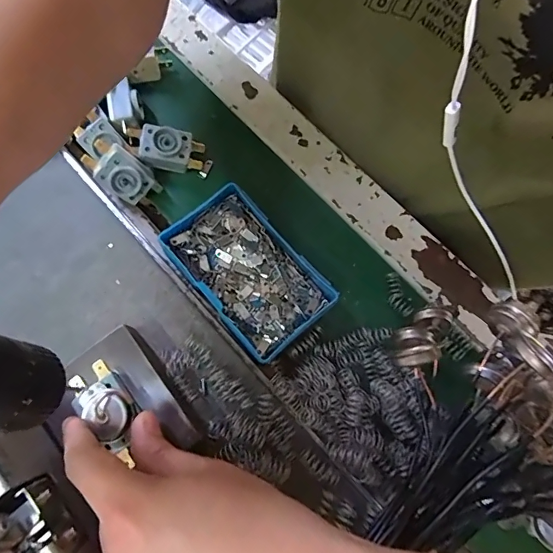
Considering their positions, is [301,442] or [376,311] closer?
[301,442]

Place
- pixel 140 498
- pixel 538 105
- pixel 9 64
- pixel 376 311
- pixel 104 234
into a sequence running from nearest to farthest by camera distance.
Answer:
1. pixel 9 64
2. pixel 140 498
3. pixel 538 105
4. pixel 104 234
5. pixel 376 311

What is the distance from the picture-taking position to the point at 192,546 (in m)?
0.150

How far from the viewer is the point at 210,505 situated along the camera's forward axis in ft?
0.530

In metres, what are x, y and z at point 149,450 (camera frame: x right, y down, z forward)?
(-0.063, 0.086, 0.209)

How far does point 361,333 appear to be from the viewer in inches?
11.99

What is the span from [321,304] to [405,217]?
0.314ft

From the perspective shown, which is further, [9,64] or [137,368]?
[137,368]

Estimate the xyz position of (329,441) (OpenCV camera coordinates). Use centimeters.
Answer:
(3.2, 10.0, 26.5)

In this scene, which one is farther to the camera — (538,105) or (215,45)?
(215,45)

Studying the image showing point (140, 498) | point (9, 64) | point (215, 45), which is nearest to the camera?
point (9, 64)

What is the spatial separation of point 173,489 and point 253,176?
9.67 inches

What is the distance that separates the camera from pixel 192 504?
162mm

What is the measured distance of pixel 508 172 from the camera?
0.265 m

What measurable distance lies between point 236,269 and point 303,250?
2.30 inches

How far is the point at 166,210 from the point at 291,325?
0.438ft

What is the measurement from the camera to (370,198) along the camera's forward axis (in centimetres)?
33.5

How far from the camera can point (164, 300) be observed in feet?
0.916

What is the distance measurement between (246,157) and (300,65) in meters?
0.080

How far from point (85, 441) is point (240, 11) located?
612 millimetres

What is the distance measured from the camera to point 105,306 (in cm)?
27.5

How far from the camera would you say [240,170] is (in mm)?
346

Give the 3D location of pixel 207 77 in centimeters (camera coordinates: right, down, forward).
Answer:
(-5.8, -16.7, 35.2)
